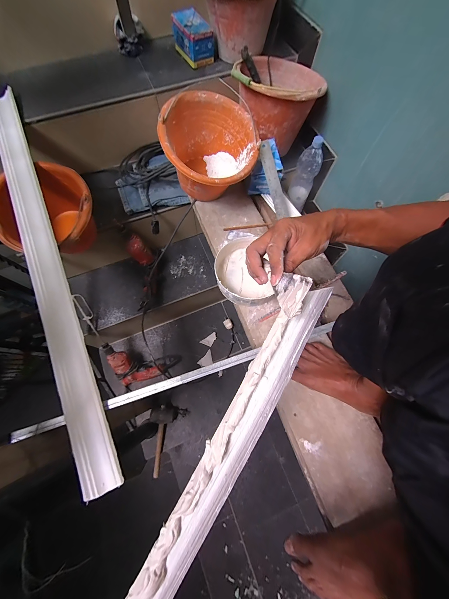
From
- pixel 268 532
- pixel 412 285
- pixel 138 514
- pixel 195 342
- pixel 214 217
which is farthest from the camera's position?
pixel 138 514

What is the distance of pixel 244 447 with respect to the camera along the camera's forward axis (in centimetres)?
27.6

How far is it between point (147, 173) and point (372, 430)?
0.983 metres

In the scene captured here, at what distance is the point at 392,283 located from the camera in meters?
0.196

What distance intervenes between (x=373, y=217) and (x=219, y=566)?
6.460 feet

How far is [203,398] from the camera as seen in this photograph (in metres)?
1.175

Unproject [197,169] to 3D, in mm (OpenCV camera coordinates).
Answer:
(-88, -417, 711)

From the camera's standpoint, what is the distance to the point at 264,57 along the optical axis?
750 millimetres

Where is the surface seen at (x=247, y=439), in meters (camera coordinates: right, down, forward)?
(0.029, 0.173, 0.275)

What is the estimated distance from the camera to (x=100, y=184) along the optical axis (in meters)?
0.791

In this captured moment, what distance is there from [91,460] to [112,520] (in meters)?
1.596

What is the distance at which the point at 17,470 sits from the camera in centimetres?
37.3

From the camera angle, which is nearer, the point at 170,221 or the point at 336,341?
the point at 336,341

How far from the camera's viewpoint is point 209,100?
0.587 metres

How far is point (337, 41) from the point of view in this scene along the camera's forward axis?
0.705m

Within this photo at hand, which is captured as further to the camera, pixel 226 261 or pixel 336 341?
pixel 226 261

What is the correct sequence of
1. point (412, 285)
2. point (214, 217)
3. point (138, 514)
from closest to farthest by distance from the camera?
point (412, 285) < point (214, 217) < point (138, 514)

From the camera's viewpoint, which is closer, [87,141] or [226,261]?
[226,261]

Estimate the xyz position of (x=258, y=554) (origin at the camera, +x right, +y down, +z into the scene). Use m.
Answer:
(0.180, 1.330, 1.159)

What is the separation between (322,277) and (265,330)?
226 millimetres

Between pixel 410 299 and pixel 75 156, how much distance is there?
3.382ft

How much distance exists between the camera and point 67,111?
2.212ft

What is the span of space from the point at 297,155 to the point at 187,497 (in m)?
1.106
